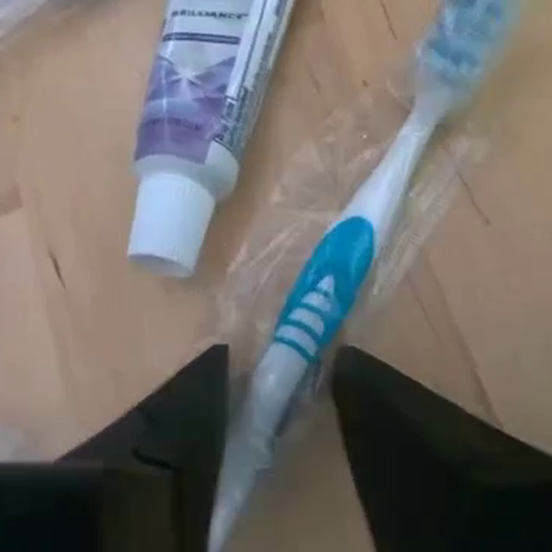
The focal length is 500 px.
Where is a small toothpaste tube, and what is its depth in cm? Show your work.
Location: (221, 32)
Edges: (143, 110), (245, 143)
Span in pixels = sqrt((245 - 143)^2 + (143 - 110)^2) = 107 px
Physical span ≈ 2.1 cm
Depth = focal length * physical span / span in pixels = 500 * 2.1 / 107 = 9.8 cm
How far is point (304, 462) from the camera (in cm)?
9.6
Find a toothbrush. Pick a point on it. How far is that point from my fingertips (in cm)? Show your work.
Where the fingertips would meet: pixel (293, 362), depth ≈ 10.9 cm
Toothbrush: pixel (462, 43), depth ≈ 9.5 cm
Forward = object depth - fingertip depth = 9.5 - 10.9 = -1.4 cm
Right of the fingertips ≈ 3.1 cm
Down from the fingertips ≈ -6.4 cm
Distance = sqrt(forward^2 + right^2 + down^2) = sqrt((-1.4)^2 + 3.1^2 + (-6.4)^2) = 7.2 cm
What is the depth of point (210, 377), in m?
0.085
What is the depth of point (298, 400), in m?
0.097
